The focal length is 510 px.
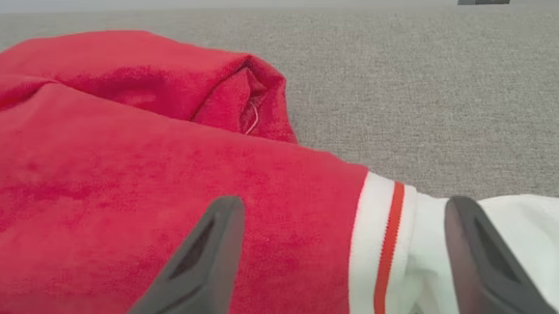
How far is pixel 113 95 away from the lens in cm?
23.3

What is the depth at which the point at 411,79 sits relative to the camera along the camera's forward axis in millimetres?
301

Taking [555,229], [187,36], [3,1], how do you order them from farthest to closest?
1. [3,1]
2. [187,36]
3. [555,229]

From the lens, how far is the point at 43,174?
193mm

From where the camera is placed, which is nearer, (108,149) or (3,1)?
(108,149)

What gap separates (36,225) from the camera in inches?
7.47

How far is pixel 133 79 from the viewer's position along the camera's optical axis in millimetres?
229

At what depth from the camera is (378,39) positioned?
0.338 m

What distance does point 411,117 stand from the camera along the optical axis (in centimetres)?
27.8

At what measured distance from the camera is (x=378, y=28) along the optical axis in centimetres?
35.0

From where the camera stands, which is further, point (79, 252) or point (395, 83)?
point (395, 83)

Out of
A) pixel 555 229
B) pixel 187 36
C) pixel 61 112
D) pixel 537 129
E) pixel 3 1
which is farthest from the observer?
pixel 3 1

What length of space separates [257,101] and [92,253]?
0.096m

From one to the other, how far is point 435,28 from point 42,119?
0.824ft

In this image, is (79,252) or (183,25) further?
(183,25)

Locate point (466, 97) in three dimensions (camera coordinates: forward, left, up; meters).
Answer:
(0.286, -0.108, 0.034)

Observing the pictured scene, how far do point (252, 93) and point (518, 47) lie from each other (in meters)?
0.193

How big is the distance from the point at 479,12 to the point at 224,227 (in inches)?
12.64

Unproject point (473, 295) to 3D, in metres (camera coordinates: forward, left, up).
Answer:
(0.086, -0.033, -0.024)

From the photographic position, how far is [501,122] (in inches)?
10.62

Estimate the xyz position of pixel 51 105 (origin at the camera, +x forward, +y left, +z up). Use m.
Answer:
(0.211, 0.088, 0.020)

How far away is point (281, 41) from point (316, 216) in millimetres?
205
